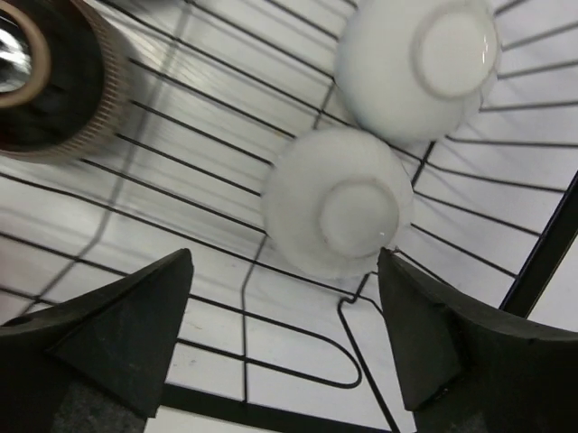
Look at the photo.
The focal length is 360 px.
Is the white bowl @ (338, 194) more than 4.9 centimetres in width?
yes

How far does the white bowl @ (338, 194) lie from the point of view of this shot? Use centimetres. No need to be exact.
The depth is 23 centimetres.

